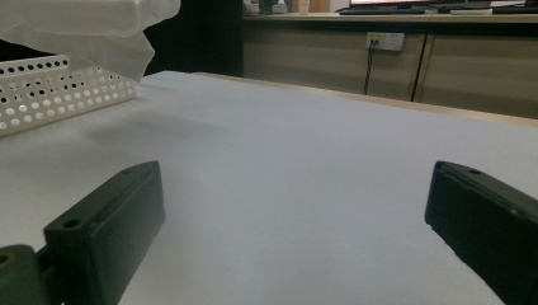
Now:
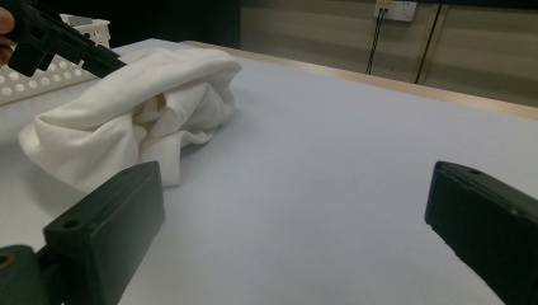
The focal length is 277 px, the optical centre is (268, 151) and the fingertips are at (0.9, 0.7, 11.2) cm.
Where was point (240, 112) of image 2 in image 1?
[245, 124]
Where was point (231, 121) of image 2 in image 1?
[237, 131]
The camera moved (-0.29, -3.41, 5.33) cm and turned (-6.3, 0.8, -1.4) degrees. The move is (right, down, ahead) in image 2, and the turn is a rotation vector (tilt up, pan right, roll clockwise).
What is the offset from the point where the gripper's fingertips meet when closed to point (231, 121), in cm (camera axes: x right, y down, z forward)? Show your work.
Same point in image 1: (237, 131)
Lens distortion: small
Without the rotation = (237, 131) rotated by (6.3, -0.8, 1.4) degrees = (233, 99)
Parallax in y = 99 - 121 = -22 px
Pixels from centre = 99 - 151 = -52 px
Depth = (focal length * move down - pixels from centre * move ahead) / parallax = (277 * (-3.41) - (-52) * 5.33) / (-22) = (-944.57 - (-277.16)) / (-22) = -667.41 / (-22) = 30.3 cm
Right of the camera = (x - centre x) * depth / focal length = (231 - 268) * 30.3 / 277 = -4.0 cm
Down from the camera = (y - centre y) * depth / focal length = (121 - 151) * 30.3 / 277 = -3.3 cm
From the fingertips = (right, down, depth) - fingertips = (-4.0, -3.3, 30.3) - (0.9, 0.7, 11.2) = (-4.9, -4.0, 19.1) cm
Between the fingers? no
